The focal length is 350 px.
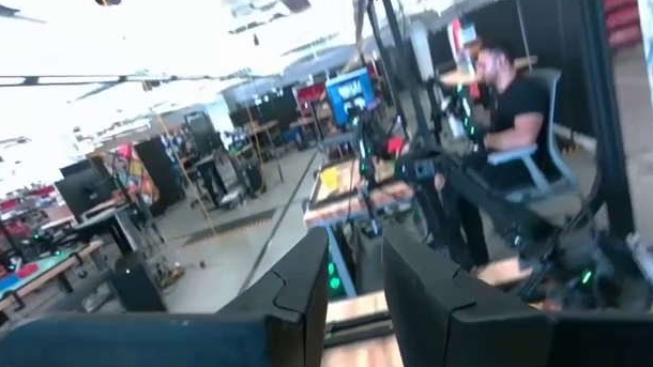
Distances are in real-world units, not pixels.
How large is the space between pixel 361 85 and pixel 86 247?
115.15 inches

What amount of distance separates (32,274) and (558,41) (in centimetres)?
492.0

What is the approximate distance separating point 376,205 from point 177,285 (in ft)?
9.922

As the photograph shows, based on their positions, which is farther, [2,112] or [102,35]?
[2,112]

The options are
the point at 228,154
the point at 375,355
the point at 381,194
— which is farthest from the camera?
the point at 228,154

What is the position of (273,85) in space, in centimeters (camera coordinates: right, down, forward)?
(-87.1, -161.7, 568.5)

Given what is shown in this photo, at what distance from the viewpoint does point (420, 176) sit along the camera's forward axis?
74.8cm

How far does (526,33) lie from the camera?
347.2 centimetres

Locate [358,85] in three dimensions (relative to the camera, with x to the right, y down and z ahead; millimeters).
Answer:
(299, -937, 3298)

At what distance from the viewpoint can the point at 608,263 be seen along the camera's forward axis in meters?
0.569

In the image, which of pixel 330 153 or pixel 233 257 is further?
pixel 233 257

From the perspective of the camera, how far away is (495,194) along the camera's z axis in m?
0.654

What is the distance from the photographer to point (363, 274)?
8.343 ft

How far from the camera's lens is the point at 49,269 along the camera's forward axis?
2.754 metres

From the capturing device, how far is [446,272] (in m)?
0.074

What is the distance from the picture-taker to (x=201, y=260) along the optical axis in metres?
4.370

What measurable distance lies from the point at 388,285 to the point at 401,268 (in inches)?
0.56

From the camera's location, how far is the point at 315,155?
6.583 m

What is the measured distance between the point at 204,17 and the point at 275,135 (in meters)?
2.084

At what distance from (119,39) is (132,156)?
185.9 cm

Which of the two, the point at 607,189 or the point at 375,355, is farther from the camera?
the point at 375,355

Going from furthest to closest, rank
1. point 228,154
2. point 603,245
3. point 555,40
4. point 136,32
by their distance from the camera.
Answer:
point 228,154, point 136,32, point 555,40, point 603,245

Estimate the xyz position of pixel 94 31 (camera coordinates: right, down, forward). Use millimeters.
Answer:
(-2551, -1673, 3766)
